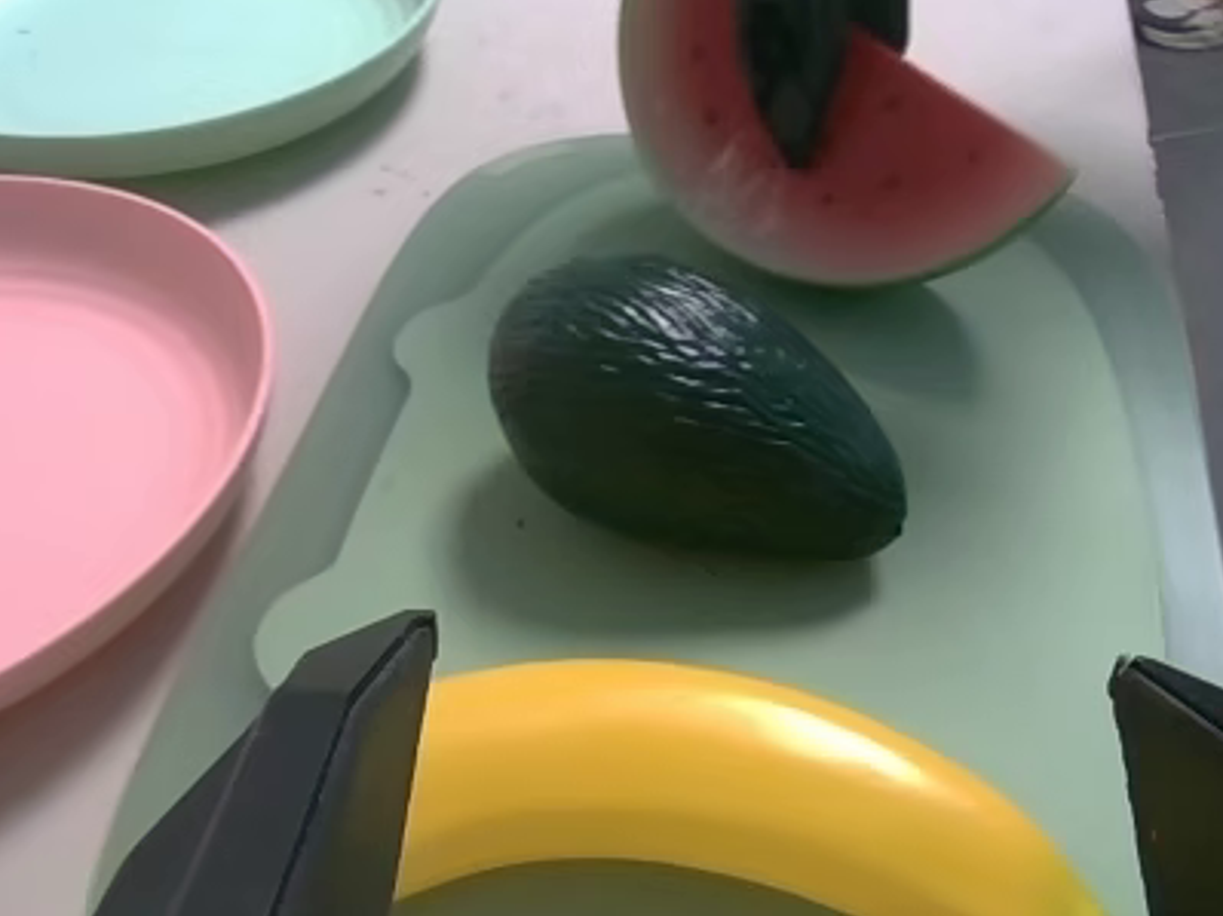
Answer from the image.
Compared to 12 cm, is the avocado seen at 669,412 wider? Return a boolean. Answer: false
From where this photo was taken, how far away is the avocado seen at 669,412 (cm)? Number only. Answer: 21.3
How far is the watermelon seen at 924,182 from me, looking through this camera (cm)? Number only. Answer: 25.0
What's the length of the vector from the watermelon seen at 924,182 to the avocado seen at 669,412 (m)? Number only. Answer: 0.084
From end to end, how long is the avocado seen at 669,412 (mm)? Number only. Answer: 82
